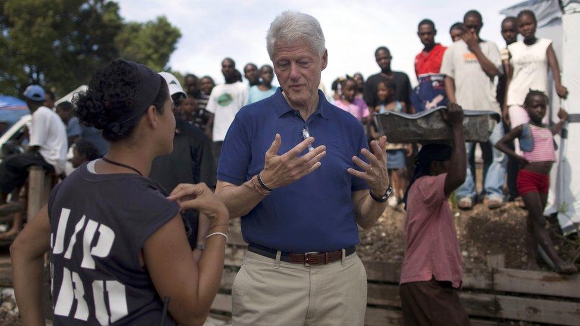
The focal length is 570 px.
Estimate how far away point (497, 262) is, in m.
5.160
